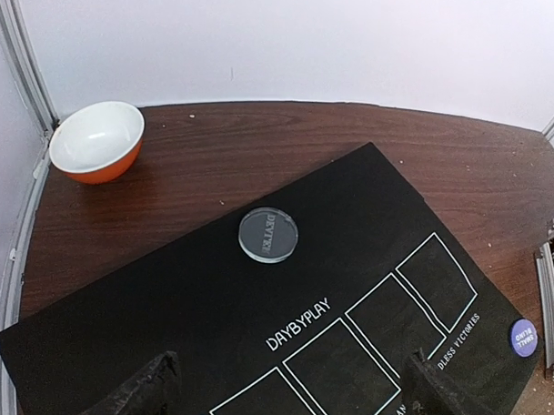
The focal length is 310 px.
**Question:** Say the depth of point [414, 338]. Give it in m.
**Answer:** 0.266

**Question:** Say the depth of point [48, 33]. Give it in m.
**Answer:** 0.290

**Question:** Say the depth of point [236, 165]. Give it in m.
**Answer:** 0.366

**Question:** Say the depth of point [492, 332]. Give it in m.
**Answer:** 0.272

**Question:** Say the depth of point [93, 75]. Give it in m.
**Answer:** 0.363

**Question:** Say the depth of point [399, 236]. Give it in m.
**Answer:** 0.327

